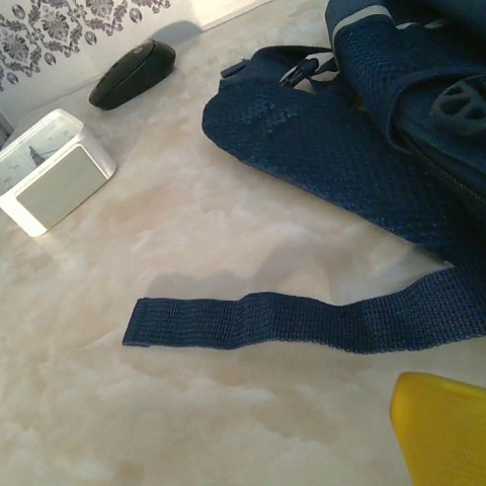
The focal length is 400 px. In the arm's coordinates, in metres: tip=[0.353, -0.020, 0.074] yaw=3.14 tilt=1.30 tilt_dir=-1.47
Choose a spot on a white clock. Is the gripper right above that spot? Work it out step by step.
White clock: at (49, 172)
Going straight down, the gripper lands at: (252, 467)
Error right in the image ≈ -0.111 m
Error up in the image ≈ 0.187 m
Image right, in the arm's axes = (cos(yaw), sin(yaw)) = (cos(3.14), sin(3.14)) = (-1.000, 0.002)
Image up, in the arm's axes = (-sin(yaw), cos(yaw)) = (-0.002, -1.000)
Move = error right * image right + error up * image up = -0.111 * (-1.000, 0.002) + 0.187 * (-0.002, -1.000) = (0.111, -0.187) m
Target = tip + move = (0.353, -0.020) + (0.111, -0.187) = (0.464, -0.207) m
Length of the move = sqrt(0.111^2 + (-0.187)^2) = 0.217 m
Lined up (within 0.02 m)? 0.217 >= 0.02, so no
